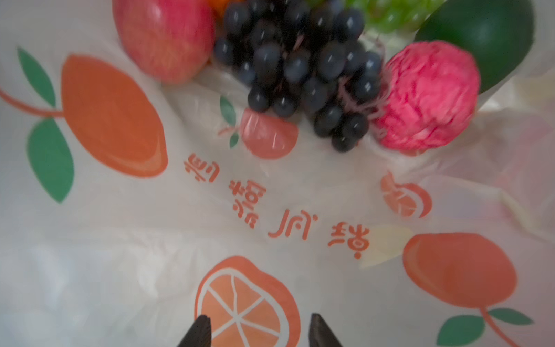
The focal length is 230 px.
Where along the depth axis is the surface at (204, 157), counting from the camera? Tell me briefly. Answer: It's roughly 7.0 inches from the lens.
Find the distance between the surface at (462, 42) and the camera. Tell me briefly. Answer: Around 7.3 inches.
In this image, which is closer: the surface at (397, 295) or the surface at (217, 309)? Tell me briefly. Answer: The surface at (217, 309) is the nearer one.
